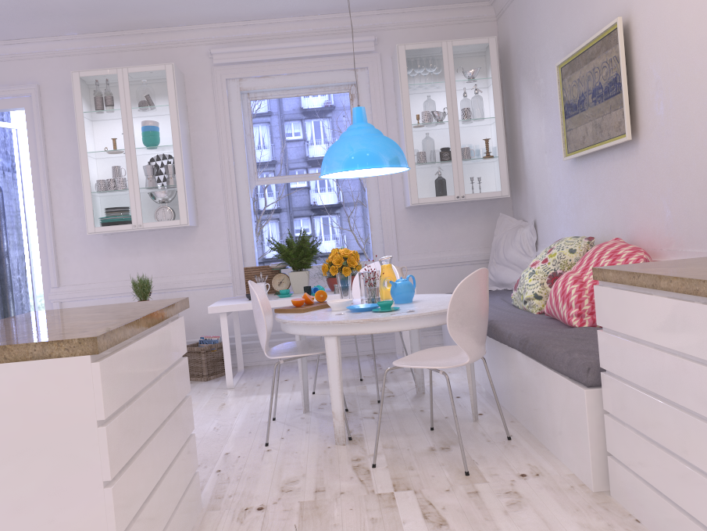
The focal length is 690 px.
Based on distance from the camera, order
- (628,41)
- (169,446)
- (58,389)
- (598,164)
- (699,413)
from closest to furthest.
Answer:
(58,389), (699,413), (169,446), (628,41), (598,164)

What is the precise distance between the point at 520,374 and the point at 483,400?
0.68 meters

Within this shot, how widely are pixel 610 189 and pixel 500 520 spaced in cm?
225

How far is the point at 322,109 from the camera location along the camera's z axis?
612 centimetres

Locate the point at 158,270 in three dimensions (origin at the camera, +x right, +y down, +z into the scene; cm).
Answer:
(-168, 5, 597)

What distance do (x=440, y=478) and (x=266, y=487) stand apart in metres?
0.74

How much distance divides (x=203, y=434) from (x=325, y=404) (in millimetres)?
803

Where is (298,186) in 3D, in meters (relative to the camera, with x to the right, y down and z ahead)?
(-0.74, -1.06, 9.31)

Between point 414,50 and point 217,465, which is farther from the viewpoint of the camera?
point 414,50

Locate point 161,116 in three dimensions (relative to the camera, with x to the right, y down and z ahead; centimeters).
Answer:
(-154, -119, 553)

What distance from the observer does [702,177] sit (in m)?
3.02

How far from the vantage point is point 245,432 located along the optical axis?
3.86 m

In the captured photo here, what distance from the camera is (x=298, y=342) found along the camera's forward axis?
4.04 meters

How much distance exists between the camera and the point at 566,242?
413 centimetres

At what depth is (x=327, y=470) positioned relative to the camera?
3.12 metres

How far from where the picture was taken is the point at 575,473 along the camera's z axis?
9.18ft

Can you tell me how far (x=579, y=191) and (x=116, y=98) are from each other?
3.61 metres

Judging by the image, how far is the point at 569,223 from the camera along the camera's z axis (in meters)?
4.71

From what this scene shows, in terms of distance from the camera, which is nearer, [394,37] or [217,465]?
[217,465]

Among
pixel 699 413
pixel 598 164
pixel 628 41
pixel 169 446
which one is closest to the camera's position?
pixel 699 413

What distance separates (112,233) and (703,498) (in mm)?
4975

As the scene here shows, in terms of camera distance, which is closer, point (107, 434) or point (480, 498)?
point (107, 434)

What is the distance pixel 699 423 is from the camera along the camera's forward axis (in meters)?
1.88
